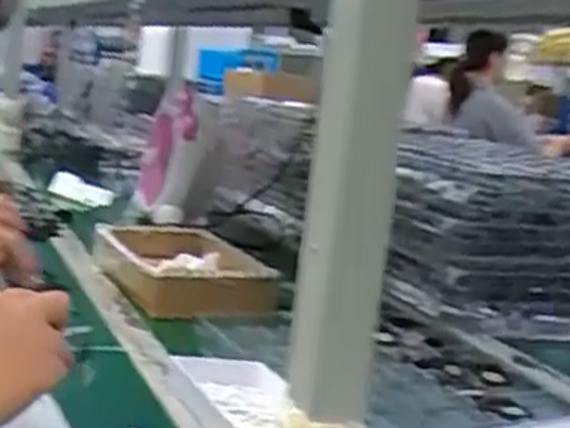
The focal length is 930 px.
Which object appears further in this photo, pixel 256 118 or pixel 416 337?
pixel 256 118

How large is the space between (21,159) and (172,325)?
1498 mm

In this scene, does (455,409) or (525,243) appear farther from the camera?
(525,243)

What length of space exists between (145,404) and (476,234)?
49.6 centimetres

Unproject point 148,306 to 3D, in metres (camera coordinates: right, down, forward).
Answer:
(-0.180, 0.122, 1.217)

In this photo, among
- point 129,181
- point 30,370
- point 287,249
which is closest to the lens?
point 30,370

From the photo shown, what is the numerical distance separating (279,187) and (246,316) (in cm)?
58.9

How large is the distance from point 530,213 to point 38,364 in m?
0.732

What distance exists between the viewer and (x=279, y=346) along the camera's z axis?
109.1 cm

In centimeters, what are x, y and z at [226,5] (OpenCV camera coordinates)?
(-13.6, -48.5, 215.4)

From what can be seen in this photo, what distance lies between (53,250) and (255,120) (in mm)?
755

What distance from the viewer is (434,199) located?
127.0 centimetres

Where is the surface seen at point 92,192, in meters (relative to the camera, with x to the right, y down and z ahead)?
(-0.455, -0.051, 2.162)

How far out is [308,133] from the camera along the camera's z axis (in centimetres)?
164.7

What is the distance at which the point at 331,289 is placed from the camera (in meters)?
0.558

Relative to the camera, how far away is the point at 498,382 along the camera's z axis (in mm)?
996

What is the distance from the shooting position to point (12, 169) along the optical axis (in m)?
2.526

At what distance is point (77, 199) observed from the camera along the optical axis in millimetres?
2186

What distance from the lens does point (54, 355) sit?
0.649 metres

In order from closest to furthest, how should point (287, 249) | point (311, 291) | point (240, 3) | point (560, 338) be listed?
1. point (311, 291)
2. point (560, 338)
3. point (287, 249)
4. point (240, 3)

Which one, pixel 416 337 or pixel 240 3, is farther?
pixel 240 3

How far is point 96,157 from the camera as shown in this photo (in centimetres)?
285.8

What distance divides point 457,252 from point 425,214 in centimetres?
10.4
